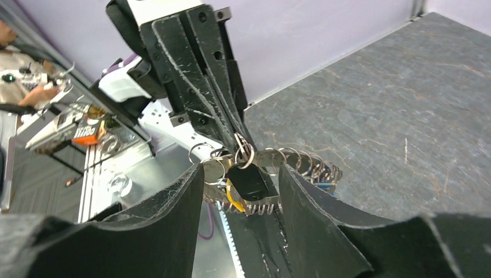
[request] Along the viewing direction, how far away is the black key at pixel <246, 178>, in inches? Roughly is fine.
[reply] 7 inches
